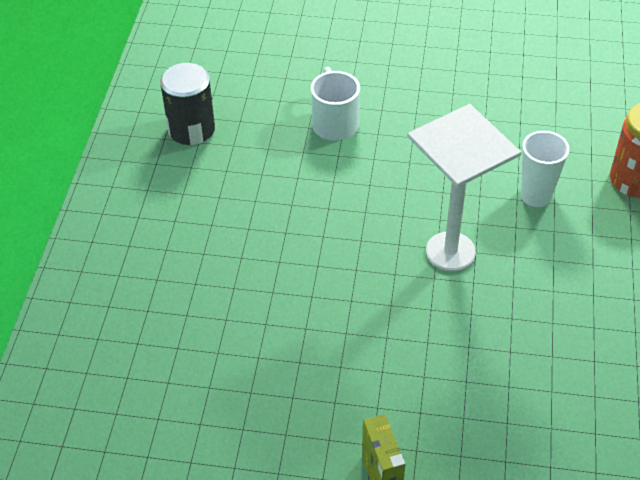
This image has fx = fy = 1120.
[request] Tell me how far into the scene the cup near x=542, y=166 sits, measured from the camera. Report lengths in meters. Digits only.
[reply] 1.56
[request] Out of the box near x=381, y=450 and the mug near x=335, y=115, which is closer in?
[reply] box
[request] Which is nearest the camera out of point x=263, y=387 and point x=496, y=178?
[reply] point x=263, y=387
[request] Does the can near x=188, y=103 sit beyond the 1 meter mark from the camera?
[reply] Yes.
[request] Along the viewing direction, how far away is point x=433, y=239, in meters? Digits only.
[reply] 1.59
